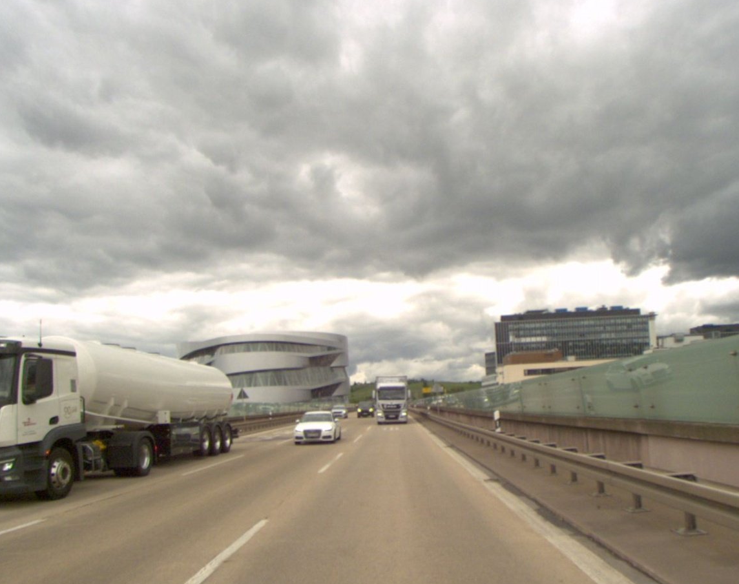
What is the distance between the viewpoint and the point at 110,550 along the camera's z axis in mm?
7015

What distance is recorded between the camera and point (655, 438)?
8255 mm

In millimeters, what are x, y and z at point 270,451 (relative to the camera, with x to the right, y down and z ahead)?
(-3808, 6133, 22005)

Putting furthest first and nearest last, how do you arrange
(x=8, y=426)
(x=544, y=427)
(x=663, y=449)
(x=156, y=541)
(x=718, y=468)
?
(x=544, y=427), (x=8, y=426), (x=663, y=449), (x=156, y=541), (x=718, y=468)

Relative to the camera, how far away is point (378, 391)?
45.7 metres

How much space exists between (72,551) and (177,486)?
20.1 feet

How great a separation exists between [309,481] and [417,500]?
152 inches

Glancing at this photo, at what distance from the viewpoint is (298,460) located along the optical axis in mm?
18143

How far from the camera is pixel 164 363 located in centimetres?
1761

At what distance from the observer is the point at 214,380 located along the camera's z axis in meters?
21.0

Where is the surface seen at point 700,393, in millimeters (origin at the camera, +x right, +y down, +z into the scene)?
(4209, 1270, 7207)

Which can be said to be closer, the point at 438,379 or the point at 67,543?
the point at 67,543

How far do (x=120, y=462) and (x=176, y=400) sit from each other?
3312mm

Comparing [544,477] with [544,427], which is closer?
[544,477]

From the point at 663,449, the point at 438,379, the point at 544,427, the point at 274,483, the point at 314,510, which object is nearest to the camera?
the point at 663,449

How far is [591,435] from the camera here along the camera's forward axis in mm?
11509

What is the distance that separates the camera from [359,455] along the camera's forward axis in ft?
62.5

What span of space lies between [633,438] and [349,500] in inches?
195

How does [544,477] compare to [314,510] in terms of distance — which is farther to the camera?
[544,477]

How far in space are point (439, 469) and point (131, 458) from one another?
24.6 ft

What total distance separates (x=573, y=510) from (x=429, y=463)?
7888 millimetres

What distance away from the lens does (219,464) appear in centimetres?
1761

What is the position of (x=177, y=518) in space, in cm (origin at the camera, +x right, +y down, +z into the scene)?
(-305, 358, 896)
